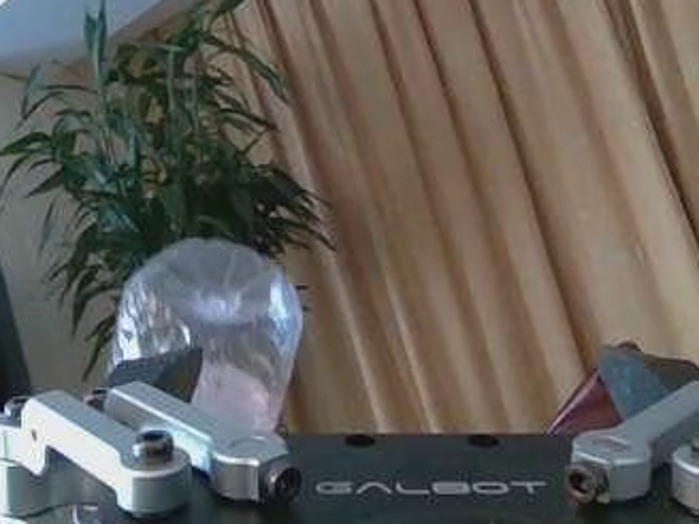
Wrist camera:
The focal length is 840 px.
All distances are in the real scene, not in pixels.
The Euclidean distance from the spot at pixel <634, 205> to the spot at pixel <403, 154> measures 0.7 m.
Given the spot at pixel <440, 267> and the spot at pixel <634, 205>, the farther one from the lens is the spot at pixel <440, 267>.
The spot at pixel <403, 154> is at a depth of 2.6 m.
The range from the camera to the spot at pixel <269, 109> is 2.8 m.
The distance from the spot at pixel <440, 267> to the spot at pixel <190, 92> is 0.9 m.
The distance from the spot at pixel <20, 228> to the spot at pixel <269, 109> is 0.9 m.
